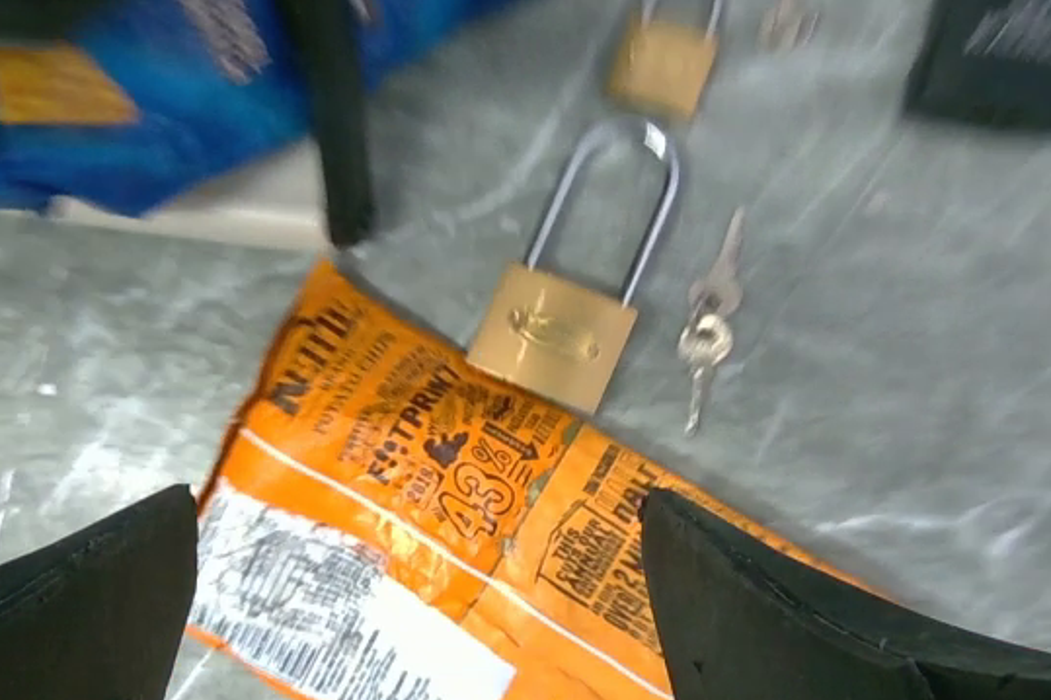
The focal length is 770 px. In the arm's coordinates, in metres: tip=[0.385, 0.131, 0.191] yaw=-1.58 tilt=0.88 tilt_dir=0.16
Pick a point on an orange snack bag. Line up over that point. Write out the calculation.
Orange snack bag: at (424, 568)
Going straight down, the gripper lands at: (511, 453)
Gap right in the picture ~ -0.034 m
Gap up in the picture ~ -0.045 m
Picture right, in the arm's axes = (cos(yaw), sin(yaw)) = (cos(-1.58), sin(-1.58)) = (-0.009, -1.000)
Picture up, in the arm's axes = (-sin(yaw), cos(yaw)) = (1.000, -0.009)
Move = gap right * picture right + gap up * picture up = -0.034 * (-0.009, -1.000) + (-0.045) * (1.000, -0.009) = (-0.045, 0.034) m
Target = tip + move = (0.385, 0.131) + (-0.045, 0.034) = (0.340, 0.165) m
Length of the move = sqrt((-0.045)**2 + 0.034**2) = 0.056 m
Already lined up (within 0.02 m)? 0.056 >= 0.02, so no
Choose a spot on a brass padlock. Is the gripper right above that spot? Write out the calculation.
Brass padlock: at (550, 336)
Going straight down, the gripper lands at: (511, 453)
Gap right in the picture ~ 0.015 m
Gap up in the picture ~ 0.045 m
Picture right, in the arm's axes = (cos(yaw), sin(yaw)) = (cos(-1.58), sin(-1.58)) = (-0.009, -1.000)
Picture up, in the arm's axes = (-sin(yaw), cos(yaw)) = (1.000, -0.009)
Move = gap right * picture right + gap up * picture up = 0.015 * (-0.009, -1.000) + 0.045 * (1.000, -0.009) = (0.045, -0.015) m
Target = tip + move = (0.385, 0.131) + (0.045, -0.015) = (0.430, 0.116) m
Length of the move = sqrt(0.045**2 + (-0.015)**2) = 0.047 m
Lined up (within 0.02 m)? 0.047 >= 0.02, so no
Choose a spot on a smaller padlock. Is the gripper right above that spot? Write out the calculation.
Smaller padlock: at (661, 67)
Going straight down, the gripper lands at: (511, 453)
Gap right in the picture ~ 0.057 m
Gap up in the picture ~ 0.150 m
Picture right, in the arm's axes = (cos(yaw), sin(yaw)) = (cos(-1.58), sin(-1.58)) = (-0.009, -1.000)
Picture up, in the arm's axes = (-sin(yaw), cos(yaw)) = (1.000, -0.009)
Move = gap right * picture right + gap up * picture up = 0.057 * (-0.009, -1.000) + 0.150 * (1.000, -0.009) = (0.149, -0.058) m
Target = tip + move = (0.385, 0.131) + (0.149, -0.058) = (0.534, 0.073) m
Length of the move = sqrt(0.149**2 + (-0.058)**2) = 0.160 m
Lined up (within 0.02 m)? 0.160 >= 0.02, so no
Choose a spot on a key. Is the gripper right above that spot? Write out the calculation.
Key: at (706, 344)
Going straight down, the gripper lands at: (511, 453)
Gap right in the picture ~ 0.076 m
Gap up in the picture ~ 0.043 m
Picture right, in the arm's axes = (cos(yaw), sin(yaw)) = (cos(-1.58), sin(-1.58)) = (-0.009, -1.000)
Picture up, in the arm's axes = (-sin(yaw), cos(yaw)) = (1.000, -0.009)
Move = gap right * picture right + gap up * picture up = 0.076 * (-0.009, -1.000) + 0.043 * (1.000, -0.009) = (0.042, -0.076) m
Target = tip + move = (0.385, 0.131) + (0.042, -0.076) = (0.427, 0.055) m
Length of the move = sqrt(0.042**2 + (-0.076)**2) = 0.087 m
Lined up (within 0.02 m)? 0.087 >= 0.02, so no
